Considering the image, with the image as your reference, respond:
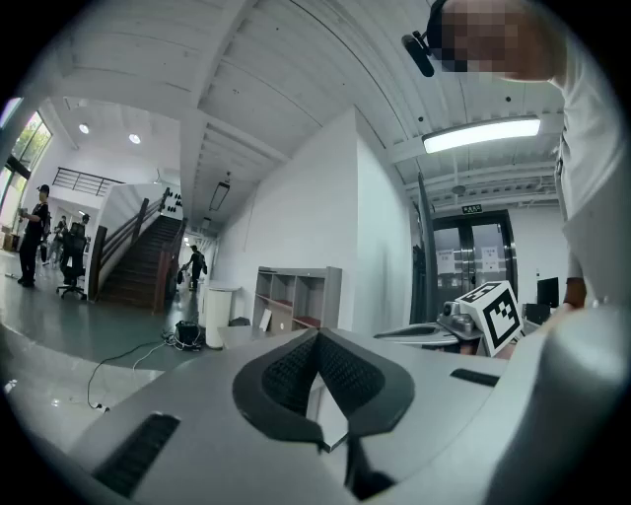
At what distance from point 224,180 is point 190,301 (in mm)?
3296

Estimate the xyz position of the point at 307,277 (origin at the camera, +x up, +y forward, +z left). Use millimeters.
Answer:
(-195, 1048, 59)

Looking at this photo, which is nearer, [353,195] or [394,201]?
[353,195]

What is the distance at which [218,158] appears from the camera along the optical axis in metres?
1.976

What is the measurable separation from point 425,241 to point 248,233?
2432 mm

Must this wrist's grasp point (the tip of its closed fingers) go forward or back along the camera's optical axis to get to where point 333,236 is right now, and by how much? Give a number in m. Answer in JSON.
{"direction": "forward", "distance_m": 0.898}

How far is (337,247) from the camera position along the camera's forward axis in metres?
0.966

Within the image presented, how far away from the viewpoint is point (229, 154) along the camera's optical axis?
1930 millimetres

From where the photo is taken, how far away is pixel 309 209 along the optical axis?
4.186 ft

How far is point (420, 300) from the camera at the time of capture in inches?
33.30

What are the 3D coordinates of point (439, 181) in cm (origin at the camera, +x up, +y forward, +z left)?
(103.7, 174.1, -187.1)

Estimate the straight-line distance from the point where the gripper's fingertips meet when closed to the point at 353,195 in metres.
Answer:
0.978

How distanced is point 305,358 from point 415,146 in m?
2.186

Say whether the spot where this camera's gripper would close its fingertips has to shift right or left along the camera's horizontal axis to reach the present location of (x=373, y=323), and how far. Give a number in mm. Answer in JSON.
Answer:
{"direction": "right", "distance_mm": 413}

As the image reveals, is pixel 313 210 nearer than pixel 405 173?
Yes

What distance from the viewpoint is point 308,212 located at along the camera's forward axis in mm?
1273

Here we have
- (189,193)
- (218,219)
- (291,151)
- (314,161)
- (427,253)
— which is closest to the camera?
(427,253)

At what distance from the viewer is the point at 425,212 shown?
51.6 cm

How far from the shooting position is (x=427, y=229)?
0.495 meters

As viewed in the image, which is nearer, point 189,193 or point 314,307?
point 314,307

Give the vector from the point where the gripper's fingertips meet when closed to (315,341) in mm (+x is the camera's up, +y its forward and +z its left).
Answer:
(-12, -13, 8)

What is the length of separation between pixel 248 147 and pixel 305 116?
0.996m

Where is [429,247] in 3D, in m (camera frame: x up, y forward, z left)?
(0.013, 0.477, -0.428)

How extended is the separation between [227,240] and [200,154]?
232.0 centimetres

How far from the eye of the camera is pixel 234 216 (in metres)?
3.666

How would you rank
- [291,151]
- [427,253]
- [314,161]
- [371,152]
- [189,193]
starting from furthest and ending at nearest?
1. [189,193]
2. [291,151]
3. [314,161]
4. [371,152]
5. [427,253]

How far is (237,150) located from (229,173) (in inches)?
25.64
